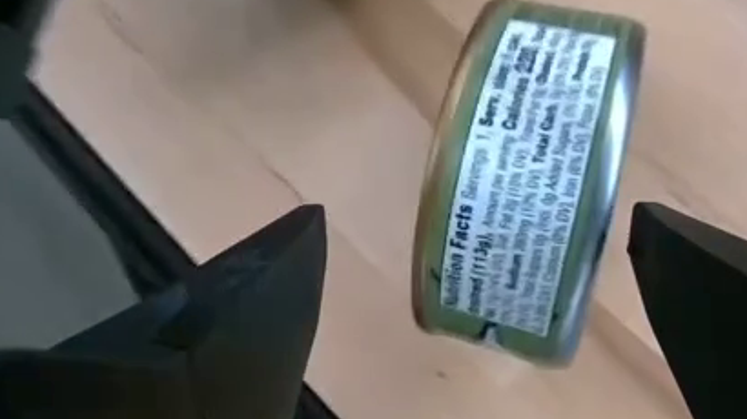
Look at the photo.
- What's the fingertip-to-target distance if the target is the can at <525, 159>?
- 1.6 cm.
